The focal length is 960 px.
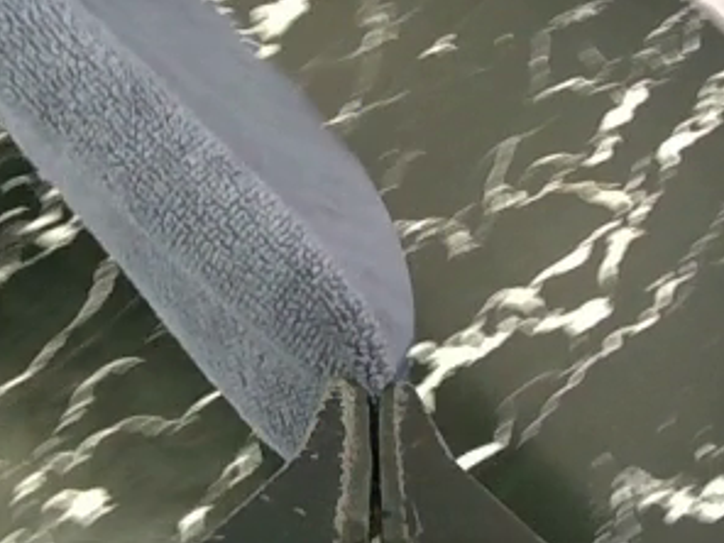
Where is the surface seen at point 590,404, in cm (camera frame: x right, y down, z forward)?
(11.0, 6.4, 45.7)

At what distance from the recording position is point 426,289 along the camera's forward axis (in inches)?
18.30

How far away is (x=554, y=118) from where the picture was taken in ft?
1.638

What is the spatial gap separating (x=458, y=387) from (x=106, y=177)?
30.8 cm

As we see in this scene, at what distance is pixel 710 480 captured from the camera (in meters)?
0.452

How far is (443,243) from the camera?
47.2 centimetres

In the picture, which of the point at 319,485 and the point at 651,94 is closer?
the point at 319,485

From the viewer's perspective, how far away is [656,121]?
505mm

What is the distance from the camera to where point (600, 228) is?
19.05 inches

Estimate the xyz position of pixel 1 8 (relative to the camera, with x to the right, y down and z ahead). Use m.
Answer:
(-0.061, -0.045, 0.164)

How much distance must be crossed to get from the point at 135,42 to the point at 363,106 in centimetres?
32.4

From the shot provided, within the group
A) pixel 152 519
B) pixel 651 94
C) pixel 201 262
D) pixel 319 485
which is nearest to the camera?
pixel 319 485

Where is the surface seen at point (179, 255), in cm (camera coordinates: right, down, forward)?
(-3.1, -0.3, 16.5)

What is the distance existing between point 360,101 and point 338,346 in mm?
348

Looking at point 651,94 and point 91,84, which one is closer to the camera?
point 91,84

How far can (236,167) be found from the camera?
0.162m

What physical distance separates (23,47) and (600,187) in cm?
37.3

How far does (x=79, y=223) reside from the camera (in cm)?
45.6

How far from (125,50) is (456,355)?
31.3 cm

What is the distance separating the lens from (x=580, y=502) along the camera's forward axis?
443 mm

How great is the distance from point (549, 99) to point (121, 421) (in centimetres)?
26.9

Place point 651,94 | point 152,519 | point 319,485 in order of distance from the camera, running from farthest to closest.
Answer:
point 651,94 → point 152,519 → point 319,485

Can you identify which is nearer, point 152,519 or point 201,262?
point 201,262
